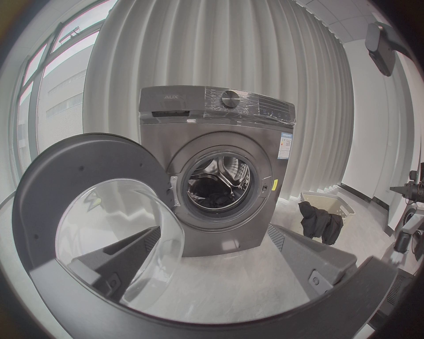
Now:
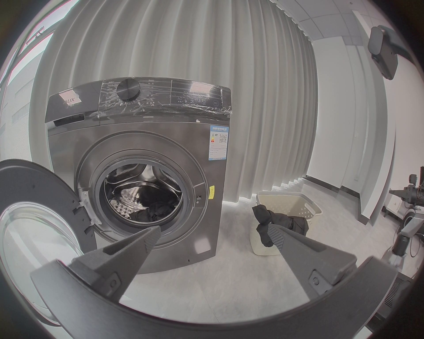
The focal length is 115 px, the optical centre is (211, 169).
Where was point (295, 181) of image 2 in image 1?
[330, 188]
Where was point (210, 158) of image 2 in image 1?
[278, 157]
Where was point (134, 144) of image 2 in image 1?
[229, 141]
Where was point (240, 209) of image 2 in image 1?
[279, 209]
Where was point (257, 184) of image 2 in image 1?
[296, 187]
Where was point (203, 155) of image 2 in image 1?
[274, 154]
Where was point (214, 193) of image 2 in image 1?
[276, 185]
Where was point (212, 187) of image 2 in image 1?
[276, 180]
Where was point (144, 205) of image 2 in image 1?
[200, 195]
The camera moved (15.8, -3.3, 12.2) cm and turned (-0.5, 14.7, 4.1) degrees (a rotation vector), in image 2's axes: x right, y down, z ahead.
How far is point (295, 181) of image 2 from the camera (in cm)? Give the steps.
Match in image 1: (330, 188)
Lens distortion: too large to triangulate
Depth ≈ 174.5 cm
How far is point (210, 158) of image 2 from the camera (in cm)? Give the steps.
Match in image 1: (278, 157)
Lens distortion: too large to triangulate
Depth ≈ 36.3 cm
